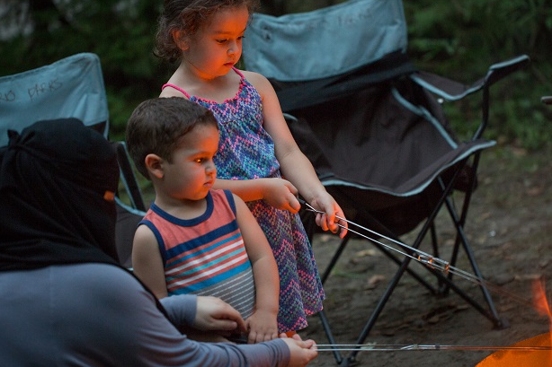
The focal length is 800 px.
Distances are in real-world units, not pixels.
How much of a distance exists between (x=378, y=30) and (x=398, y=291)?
4.27ft

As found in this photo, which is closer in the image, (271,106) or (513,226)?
(271,106)

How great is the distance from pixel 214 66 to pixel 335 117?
63.8 inches

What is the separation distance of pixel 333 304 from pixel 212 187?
74.0 inches

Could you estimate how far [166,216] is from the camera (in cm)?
204

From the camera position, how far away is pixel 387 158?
12.3 feet

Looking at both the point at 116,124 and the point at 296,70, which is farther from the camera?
the point at 116,124

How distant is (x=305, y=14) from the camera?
3.94 metres

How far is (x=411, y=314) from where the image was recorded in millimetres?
3631

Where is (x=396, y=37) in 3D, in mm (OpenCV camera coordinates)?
(590, -715, 3900)

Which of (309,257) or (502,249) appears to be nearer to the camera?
(309,257)

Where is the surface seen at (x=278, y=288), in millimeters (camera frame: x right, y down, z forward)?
(6, 277, 2110)

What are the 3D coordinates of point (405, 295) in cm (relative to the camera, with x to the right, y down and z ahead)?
(64, 55, 392)

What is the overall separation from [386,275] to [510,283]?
29.0 inches

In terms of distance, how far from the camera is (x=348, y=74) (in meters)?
3.85

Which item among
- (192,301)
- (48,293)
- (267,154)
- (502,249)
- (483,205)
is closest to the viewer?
(48,293)

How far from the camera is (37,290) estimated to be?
1.58m

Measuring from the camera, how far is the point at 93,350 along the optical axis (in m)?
1.57

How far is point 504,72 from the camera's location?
326cm

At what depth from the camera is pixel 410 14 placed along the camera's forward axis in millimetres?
6649

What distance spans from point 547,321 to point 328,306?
1.13 metres

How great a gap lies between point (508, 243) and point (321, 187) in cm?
223

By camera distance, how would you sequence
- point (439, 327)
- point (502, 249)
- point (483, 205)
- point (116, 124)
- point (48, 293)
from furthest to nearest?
1. point (116, 124)
2. point (483, 205)
3. point (502, 249)
4. point (439, 327)
5. point (48, 293)
